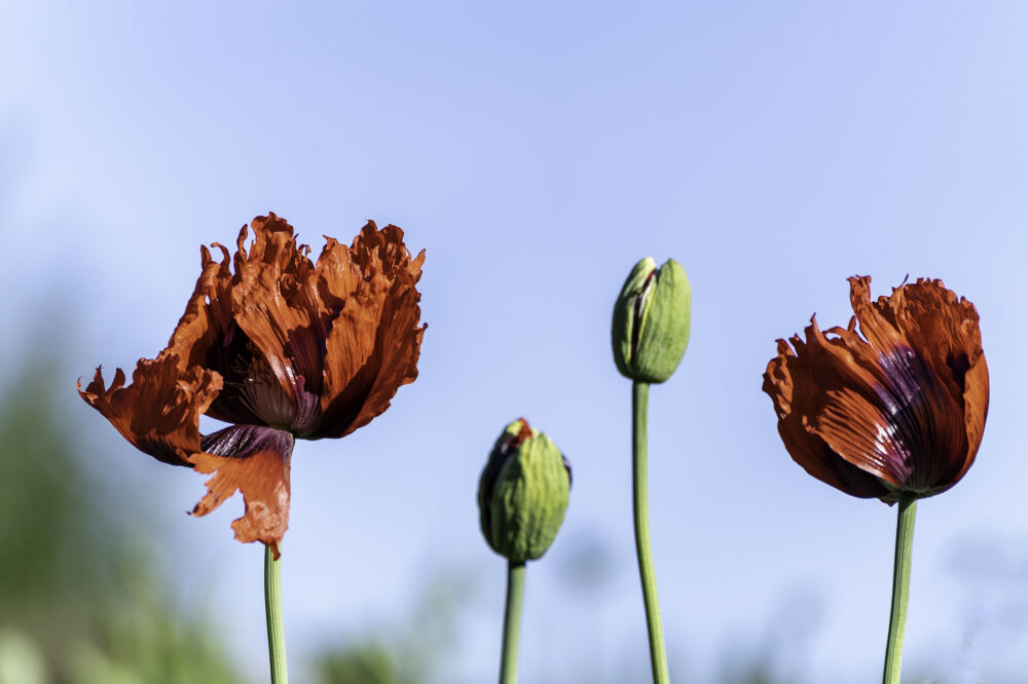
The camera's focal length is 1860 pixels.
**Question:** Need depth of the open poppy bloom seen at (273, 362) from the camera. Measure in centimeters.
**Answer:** 42.3 cm.

